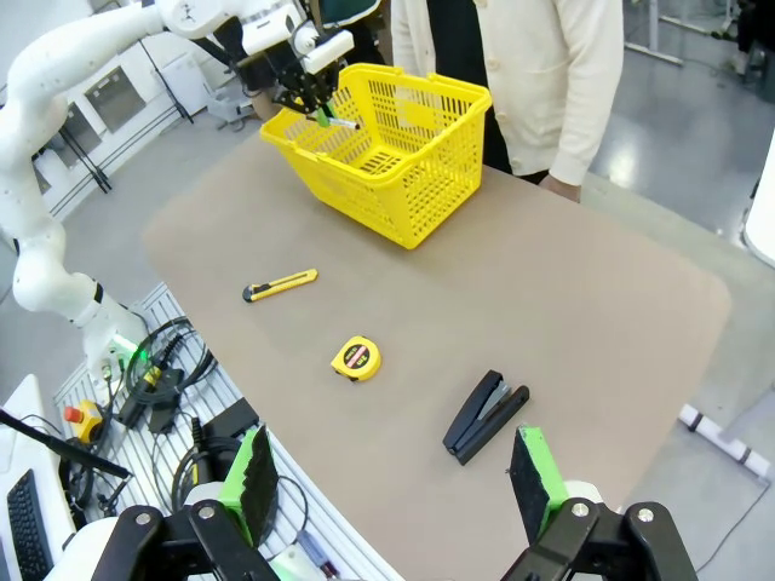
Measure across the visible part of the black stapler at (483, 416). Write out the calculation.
Physical size ≈ 5.3 cm
Edge pixels: (466, 399), (498, 430)
Size in the image = √((498 − 466)² + (430 − 399)²) = 45 px
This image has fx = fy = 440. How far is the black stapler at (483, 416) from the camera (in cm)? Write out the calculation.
Depth = focal length × physical size / size in the image = 440 × 5.3 / 45 = 51.8 cm
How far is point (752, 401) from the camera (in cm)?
113.9
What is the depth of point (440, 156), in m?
0.61
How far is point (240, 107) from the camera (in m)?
3.19
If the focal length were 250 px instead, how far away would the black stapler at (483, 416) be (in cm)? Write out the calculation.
Depth = focal length × physical size / size in the image = 250 × 5.3 / 45 = 29.4 cm
